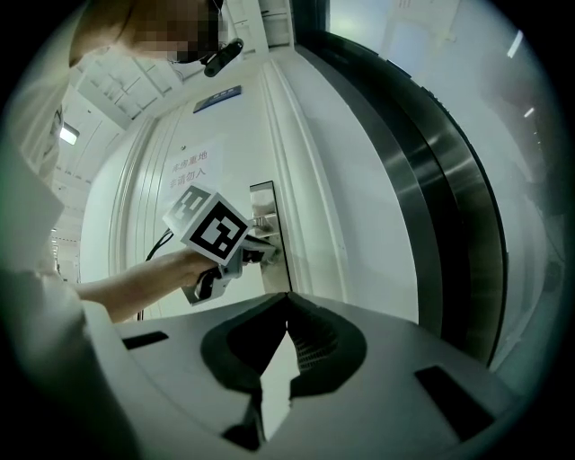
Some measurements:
<question>What depth would a depth sensor at the camera report for the printed notice at pixel (190,167) (centimeters)?</question>
<answer>44.0</answer>
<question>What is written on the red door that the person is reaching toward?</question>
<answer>The door is white, not red, and it has a notice with Chinese characters on it.</answer>
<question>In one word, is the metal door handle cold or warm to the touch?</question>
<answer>Unknown</answer>
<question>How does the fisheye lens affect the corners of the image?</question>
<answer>They are dark and distorted.</answer>
